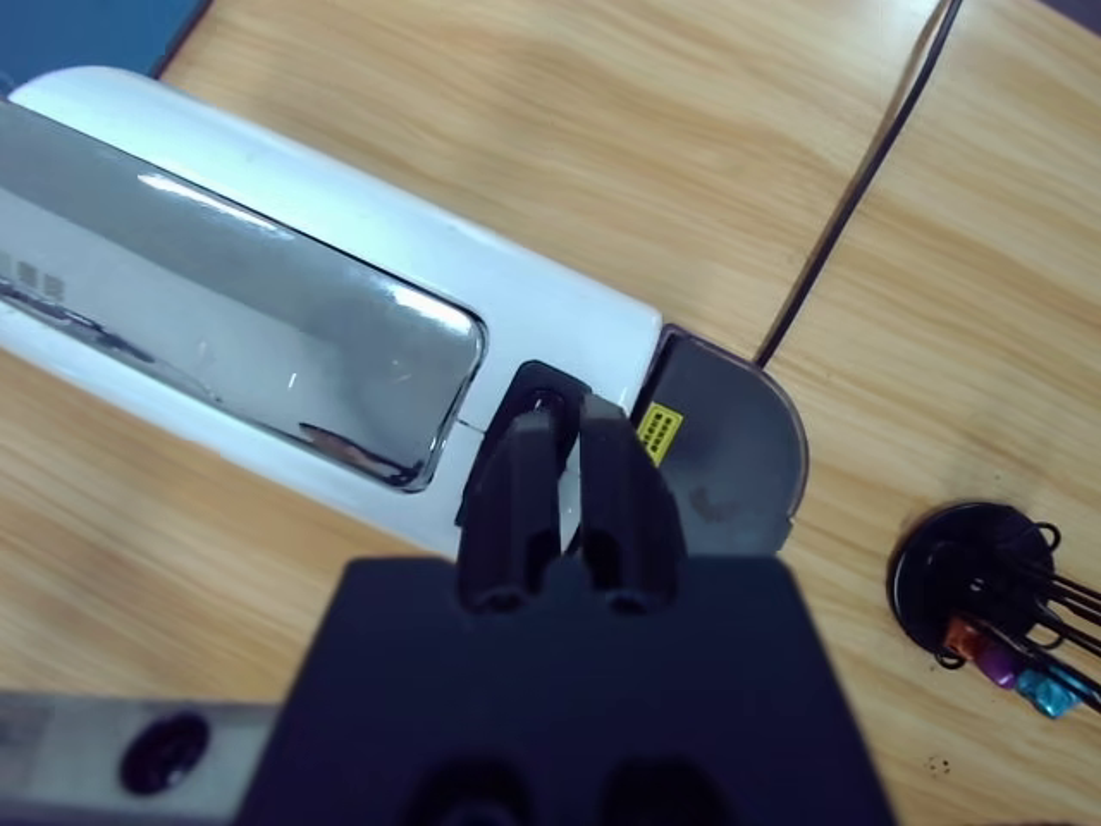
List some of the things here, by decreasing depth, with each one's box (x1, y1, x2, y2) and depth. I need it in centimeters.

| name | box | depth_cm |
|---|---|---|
| black jewelry stand | [888, 502, 1101, 712] | 33.3 |
| white laminator machine | [0, 67, 807, 558] | 12.7 |

